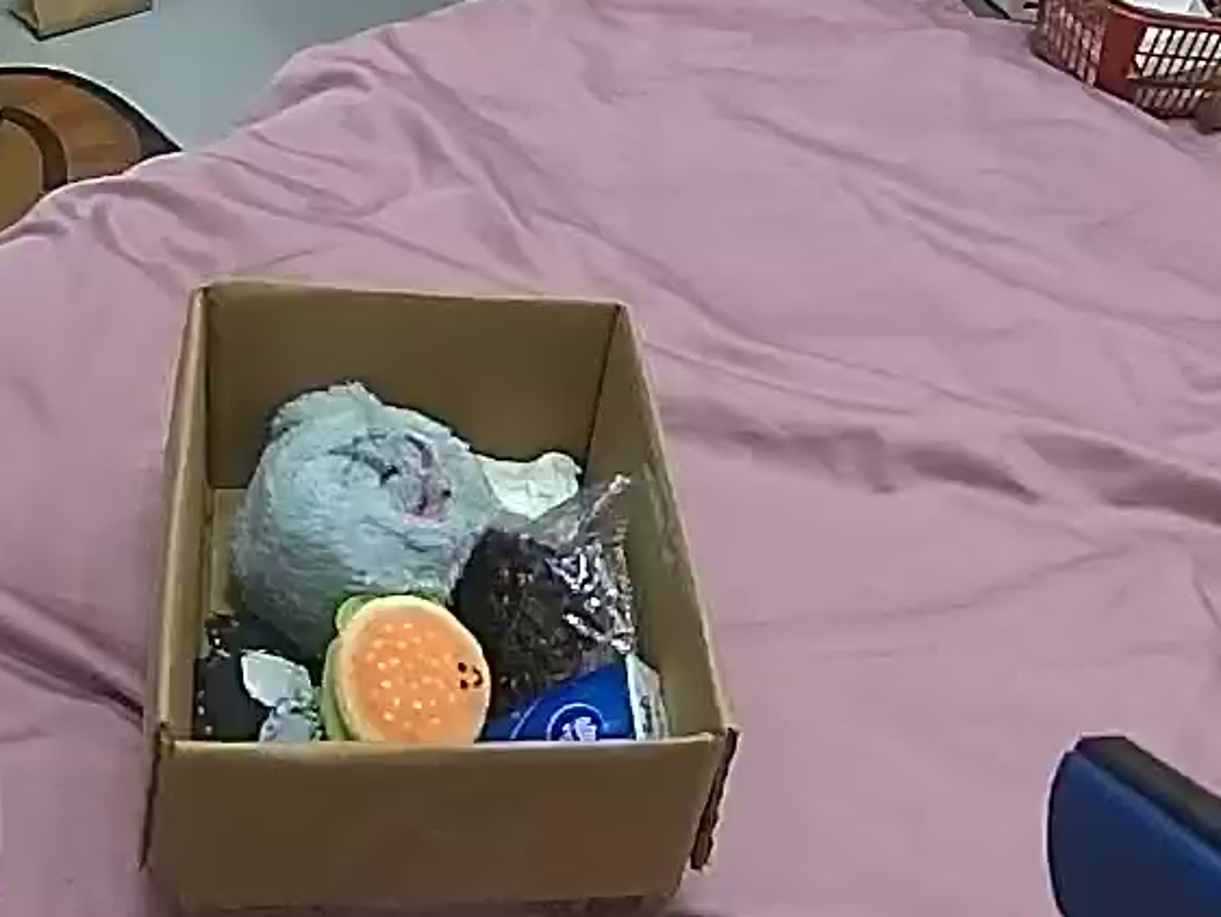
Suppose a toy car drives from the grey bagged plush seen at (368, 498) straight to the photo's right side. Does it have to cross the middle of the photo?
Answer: yes
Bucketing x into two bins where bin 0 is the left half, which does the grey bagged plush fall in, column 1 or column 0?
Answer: column 0
